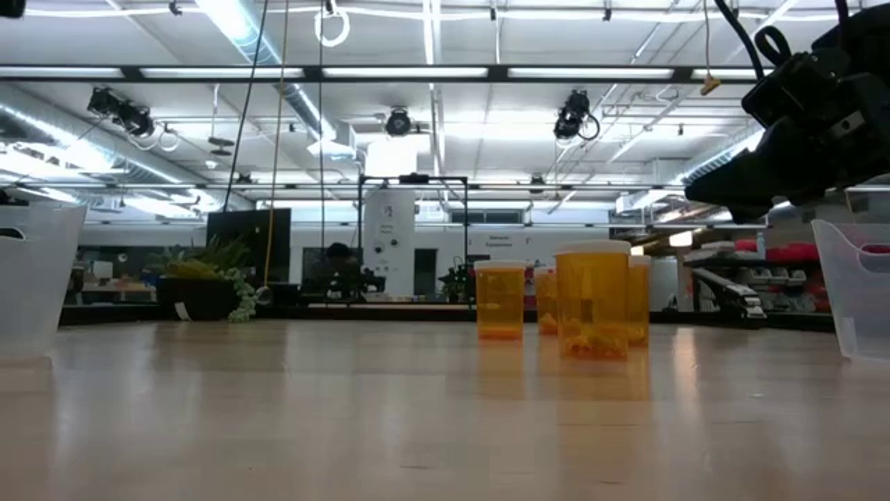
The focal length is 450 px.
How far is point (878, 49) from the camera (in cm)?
36.4
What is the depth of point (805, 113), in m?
0.36
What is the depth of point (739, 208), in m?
0.40
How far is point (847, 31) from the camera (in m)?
0.38
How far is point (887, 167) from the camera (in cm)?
35.0
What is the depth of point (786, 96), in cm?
37.5
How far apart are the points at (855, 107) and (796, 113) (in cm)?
8.8
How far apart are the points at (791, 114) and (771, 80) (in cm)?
3.5
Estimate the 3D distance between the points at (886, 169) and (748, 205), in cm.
9.3
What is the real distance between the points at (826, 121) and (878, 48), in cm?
7.8
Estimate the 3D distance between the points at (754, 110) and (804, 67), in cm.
6.0
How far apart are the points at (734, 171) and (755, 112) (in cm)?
9.2
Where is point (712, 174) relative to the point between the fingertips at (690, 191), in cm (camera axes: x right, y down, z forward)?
1.0, -1.2, -1.5
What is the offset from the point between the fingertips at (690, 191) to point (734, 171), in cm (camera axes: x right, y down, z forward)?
2.5, -1.3, -2.0
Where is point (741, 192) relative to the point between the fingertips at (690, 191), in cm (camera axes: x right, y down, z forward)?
2.9, 0.4, -2.3
